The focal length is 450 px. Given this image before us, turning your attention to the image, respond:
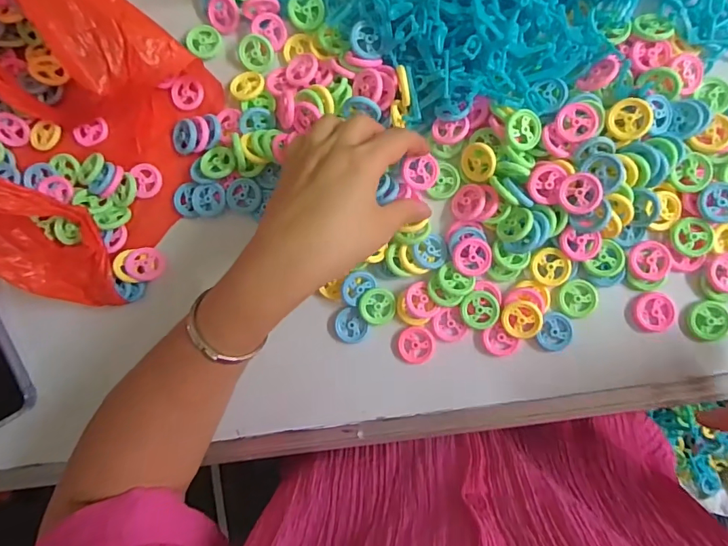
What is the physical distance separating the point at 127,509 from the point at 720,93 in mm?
507

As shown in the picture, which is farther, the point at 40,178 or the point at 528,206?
the point at 40,178

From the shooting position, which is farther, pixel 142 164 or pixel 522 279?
pixel 142 164

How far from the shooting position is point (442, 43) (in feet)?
1.052

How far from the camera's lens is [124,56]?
1.126ft

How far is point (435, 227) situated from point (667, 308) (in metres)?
0.185

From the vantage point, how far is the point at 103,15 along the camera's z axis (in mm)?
334

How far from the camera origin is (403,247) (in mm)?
353

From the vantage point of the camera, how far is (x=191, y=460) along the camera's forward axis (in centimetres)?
36.6

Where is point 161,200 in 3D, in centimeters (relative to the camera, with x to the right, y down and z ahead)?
(-17.3, -6.4, 40.0)

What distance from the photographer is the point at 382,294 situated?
0.364 meters

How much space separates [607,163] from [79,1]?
0.394m

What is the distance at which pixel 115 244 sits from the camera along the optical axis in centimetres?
40.0

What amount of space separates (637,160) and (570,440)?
0.777ft

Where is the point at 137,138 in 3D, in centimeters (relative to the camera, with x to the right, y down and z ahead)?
(-19.5, -11.8, 40.1)

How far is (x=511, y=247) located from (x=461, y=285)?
0.048 metres

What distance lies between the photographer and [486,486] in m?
0.332

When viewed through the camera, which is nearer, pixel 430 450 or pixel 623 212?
pixel 623 212

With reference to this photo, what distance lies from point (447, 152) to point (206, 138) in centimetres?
20.0

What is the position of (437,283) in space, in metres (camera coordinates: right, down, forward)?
(0.058, 0.007, 0.350)

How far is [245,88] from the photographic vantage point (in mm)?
379
